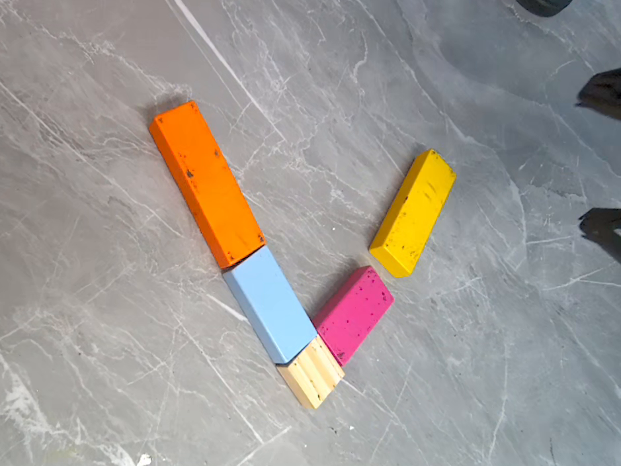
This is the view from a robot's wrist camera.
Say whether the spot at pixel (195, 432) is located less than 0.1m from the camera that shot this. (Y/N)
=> N
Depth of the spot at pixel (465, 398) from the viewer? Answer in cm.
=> 35.1
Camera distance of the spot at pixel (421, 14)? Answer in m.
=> 0.416
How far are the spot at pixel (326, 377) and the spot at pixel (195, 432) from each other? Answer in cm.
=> 8.4
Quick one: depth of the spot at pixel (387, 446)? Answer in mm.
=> 301
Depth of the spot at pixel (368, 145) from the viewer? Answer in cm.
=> 34.9
